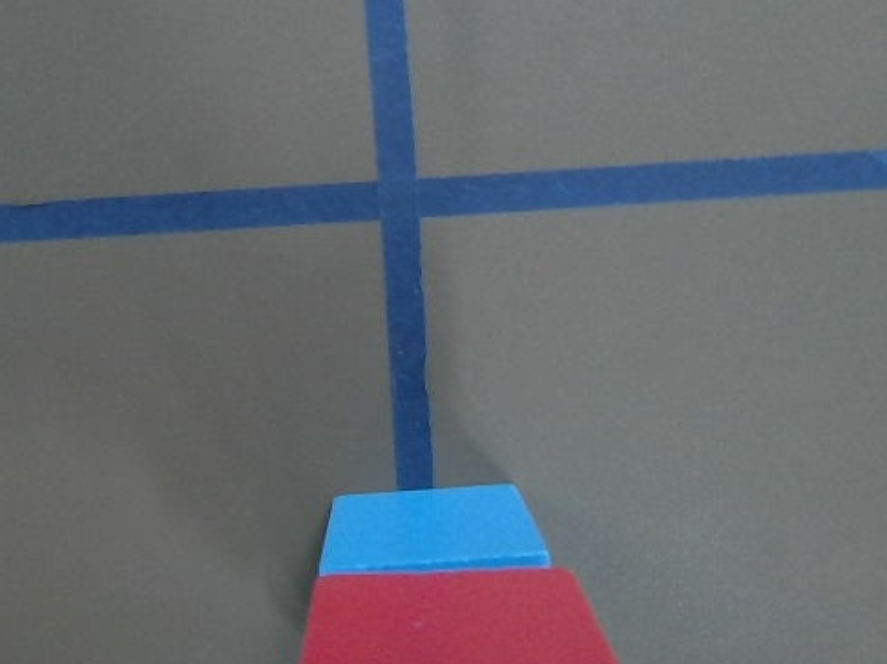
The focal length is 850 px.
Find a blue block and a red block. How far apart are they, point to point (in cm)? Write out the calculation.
Blue block: pixel (475, 540), depth ~ 18.7 cm
Red block: pixel (479, 650), depth ~ 14.0 cm
Gap in the image plane ~ 0.6 cm
Depth gap = 18.7 - 14.0 = 4.7 cm
Straight-line distance = sqrt(gap in the image plane**2 + depth gap**2) = sqrt(0.6**2 + 4.7**2) = 4.7 cm
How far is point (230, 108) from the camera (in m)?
0.218
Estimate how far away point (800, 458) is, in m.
0.226
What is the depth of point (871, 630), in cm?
23.0
